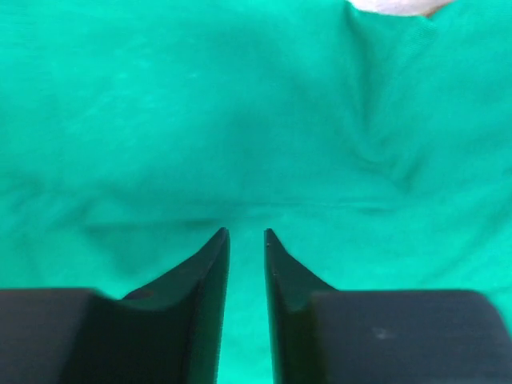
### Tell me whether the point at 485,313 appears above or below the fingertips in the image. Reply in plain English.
The point at 485,313 appears below the fingertips in the image.

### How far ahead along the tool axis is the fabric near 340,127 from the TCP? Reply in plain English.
64 mm ahead.

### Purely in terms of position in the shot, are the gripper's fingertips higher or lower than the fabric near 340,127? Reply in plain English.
In the shot, the gripper's fingertips appear lower than the fabric near 340,127.

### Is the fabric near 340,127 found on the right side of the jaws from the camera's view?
Yes

